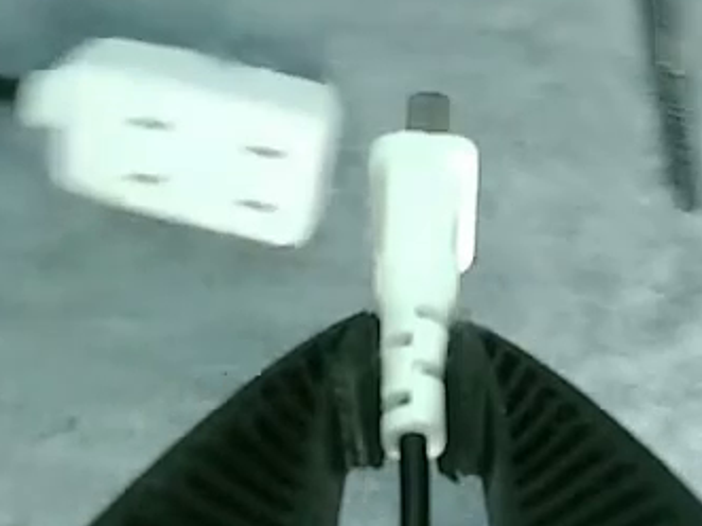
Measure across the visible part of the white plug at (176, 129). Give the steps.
Actual size ≈ 3.3 cm
Edge pixels: (155, 217), (195, 54)
Size in the image = √((195 - 155)² + (217 - 54)²) = 168 px
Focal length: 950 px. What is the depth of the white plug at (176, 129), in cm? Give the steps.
Depth = focal length · actual size / size in the image = 950 · 3.3 / 168 = 18.7 cm
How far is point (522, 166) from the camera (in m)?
0.20
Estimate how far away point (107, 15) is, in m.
0.19
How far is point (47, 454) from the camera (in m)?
0.24
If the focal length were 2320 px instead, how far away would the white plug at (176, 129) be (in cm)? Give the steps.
Depth = focal length · actual size / size in the image = 2320 · 3.3 / 168 = 45.6 cm
